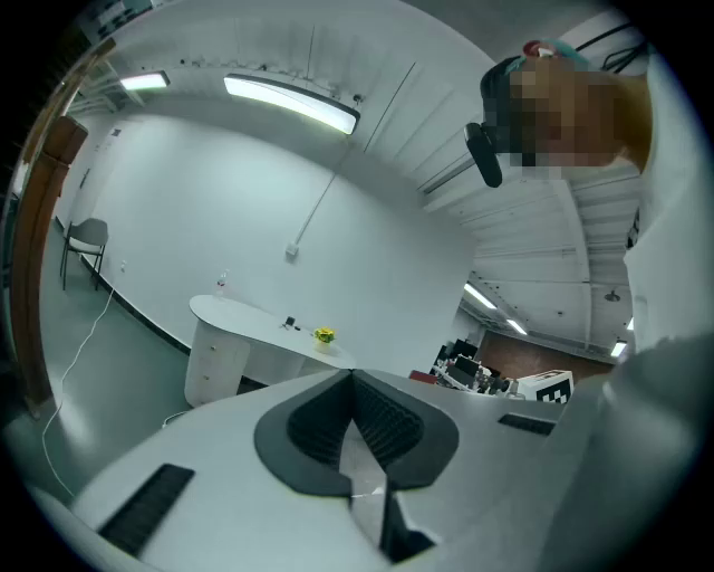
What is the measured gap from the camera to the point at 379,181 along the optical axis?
1.552 metres

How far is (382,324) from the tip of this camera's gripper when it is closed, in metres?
1.570

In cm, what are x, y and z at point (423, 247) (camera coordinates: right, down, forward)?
(74.4, -42.5, 172.7)

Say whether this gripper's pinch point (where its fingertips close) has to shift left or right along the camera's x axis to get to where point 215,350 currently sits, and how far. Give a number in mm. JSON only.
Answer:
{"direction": "left", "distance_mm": 787}

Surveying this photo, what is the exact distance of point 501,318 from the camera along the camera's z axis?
14.172 ft

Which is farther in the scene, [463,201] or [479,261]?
[479,261]

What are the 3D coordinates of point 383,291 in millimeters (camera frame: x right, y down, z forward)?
(274, 44, 1611)

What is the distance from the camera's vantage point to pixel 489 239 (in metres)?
1.858

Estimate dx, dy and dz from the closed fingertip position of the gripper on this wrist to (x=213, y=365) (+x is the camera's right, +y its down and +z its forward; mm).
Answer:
(-828, 408, 643)

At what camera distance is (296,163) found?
4.310 feet

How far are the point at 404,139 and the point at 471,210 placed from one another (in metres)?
1.077

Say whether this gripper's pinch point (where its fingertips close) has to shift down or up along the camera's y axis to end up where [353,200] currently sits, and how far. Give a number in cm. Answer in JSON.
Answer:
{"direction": "up", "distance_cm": 86.7}

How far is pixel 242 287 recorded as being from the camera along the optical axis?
4.121ft

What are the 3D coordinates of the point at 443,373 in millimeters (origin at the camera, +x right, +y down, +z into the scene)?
(1951, 1924, 3216)

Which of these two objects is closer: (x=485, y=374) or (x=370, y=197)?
(x=370, y=197)

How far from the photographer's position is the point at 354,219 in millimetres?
1500

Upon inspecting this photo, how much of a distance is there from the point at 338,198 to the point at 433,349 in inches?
76.48

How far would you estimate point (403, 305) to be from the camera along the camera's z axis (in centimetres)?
168.3

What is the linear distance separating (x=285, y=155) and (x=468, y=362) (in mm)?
4660

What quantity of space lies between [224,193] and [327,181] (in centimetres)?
94.0

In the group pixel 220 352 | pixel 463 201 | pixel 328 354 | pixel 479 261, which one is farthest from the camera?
pixel 479 261

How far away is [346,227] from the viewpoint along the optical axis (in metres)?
1.483

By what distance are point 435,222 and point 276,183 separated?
171.3 cm

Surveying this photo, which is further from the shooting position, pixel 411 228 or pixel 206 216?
pixel 411 228

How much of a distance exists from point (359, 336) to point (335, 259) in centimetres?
75.8

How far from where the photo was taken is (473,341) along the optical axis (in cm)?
521.6

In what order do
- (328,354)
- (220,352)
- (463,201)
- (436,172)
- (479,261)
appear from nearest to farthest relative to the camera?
(220,352) < (328,354) < (436,172) < (463,201) < (479,261)
